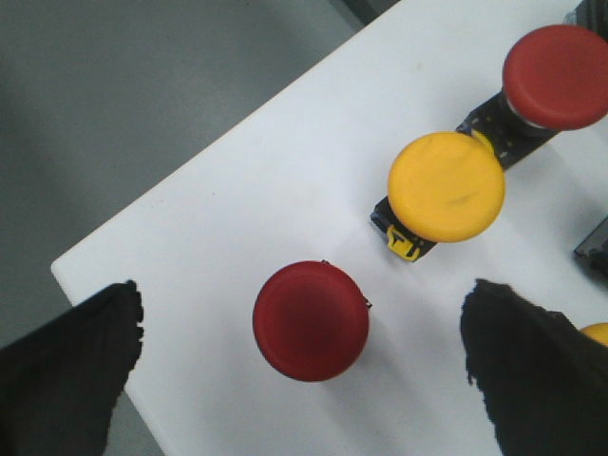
- gripper-frame offset to the yellow button located at 446,178: Right 1.9 inches, up 1.0 inches, forward 2.1 inches
- tool tip to the red button located at 311,318: 1.4 inches
